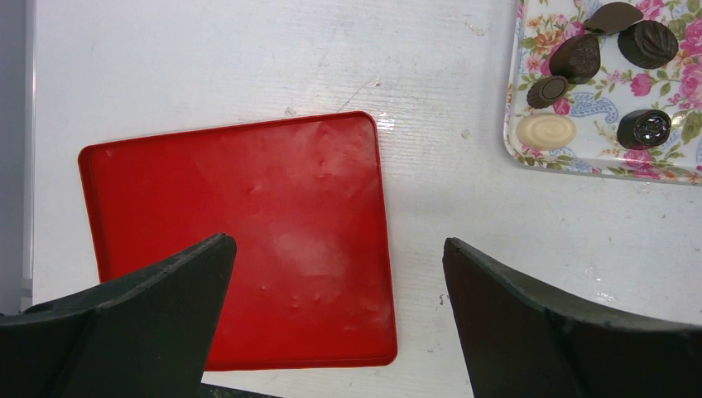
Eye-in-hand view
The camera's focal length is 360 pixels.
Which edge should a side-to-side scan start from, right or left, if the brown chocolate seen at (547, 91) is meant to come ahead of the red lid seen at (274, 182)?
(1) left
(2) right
2
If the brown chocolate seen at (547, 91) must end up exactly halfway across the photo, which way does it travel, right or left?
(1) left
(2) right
1
